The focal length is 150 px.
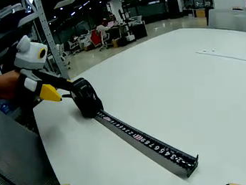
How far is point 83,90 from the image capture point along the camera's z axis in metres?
0.341

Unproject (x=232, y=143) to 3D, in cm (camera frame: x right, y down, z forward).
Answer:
(15.7, 6.9, 16.7)

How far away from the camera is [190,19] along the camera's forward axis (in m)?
5.125

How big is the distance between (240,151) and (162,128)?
0.439ft

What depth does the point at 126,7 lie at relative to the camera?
5.546m

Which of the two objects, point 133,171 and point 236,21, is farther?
point 236,21

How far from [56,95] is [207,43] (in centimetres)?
64.2

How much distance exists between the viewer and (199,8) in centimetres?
489.2

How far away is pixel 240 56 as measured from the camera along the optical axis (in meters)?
0.395

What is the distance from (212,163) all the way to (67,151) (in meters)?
0.263

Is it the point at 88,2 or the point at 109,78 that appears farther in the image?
the point at 88,2

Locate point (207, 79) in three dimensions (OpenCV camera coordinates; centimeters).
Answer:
(20.5, -3.7, 33.0)

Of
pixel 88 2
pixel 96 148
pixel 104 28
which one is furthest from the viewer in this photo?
pixel 88 2

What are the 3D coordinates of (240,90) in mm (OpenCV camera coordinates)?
(251, -14, 256)

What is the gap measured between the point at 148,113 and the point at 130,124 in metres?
0.042

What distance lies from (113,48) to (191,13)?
3.684 m

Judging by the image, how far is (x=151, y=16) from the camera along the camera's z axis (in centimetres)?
573.4

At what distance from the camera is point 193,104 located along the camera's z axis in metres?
0.272

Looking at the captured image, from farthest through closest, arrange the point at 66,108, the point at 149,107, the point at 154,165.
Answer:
the point at 66,108 → the point at 149,107 → the point at 154,165

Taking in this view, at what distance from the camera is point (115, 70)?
0.584m

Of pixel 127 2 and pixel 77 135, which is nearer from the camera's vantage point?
pixel 77 135

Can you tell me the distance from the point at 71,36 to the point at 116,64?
605.5cm

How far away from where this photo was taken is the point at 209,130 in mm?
205
